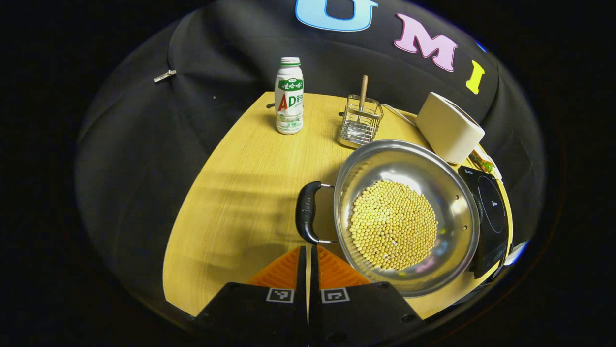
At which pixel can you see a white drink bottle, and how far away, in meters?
(289, 96), 0.264 meters

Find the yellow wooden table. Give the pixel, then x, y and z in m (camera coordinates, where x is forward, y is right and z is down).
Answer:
(239,192), at (0.235, -0.108, 0.034)

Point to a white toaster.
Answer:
(448, 126)

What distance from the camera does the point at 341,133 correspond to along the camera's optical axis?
0.32 m

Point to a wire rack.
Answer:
(360, 124)

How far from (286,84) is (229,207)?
0.26m

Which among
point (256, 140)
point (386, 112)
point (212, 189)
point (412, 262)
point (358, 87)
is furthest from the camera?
point (358, 87)

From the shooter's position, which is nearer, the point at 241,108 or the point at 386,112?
the point at 386,112

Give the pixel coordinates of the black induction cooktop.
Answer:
[490,212]

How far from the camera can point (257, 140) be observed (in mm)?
319

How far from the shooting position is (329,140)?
13.53 inches

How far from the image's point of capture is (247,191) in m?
0.24

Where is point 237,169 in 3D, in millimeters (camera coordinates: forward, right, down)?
(264, -125, -8)

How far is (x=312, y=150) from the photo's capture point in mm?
316

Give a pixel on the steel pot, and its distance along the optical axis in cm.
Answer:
[404,215], 22.7 cm

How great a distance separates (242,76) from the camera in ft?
1.53

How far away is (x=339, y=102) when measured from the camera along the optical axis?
49.5 cm

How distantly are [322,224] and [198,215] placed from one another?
19.4 centimetres

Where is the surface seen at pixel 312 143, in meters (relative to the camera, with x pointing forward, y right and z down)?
(0.330, 0.010, -0.071)

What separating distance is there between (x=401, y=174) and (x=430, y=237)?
15.1 centimetres

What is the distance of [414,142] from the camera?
0.39 meters

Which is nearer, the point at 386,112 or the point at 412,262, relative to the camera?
the point at 412,262

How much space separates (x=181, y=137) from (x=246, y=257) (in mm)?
616
